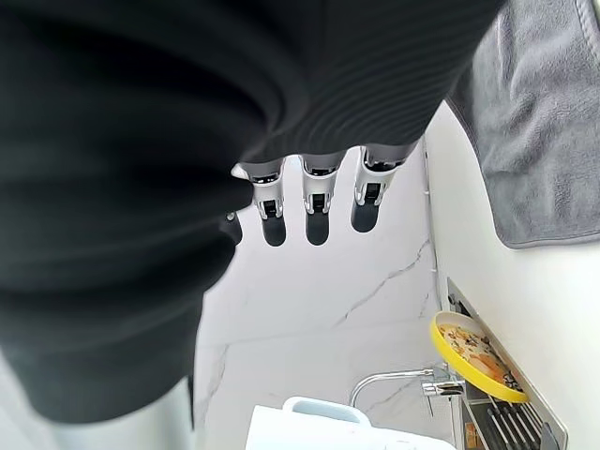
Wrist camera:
depth of the spot at (357,282): 765 mm
nearest to cam (the spot at (532,401)|the spot at (67,420)): the spot at (67,420)
the spot at (426,202) z-depth: 702 mm
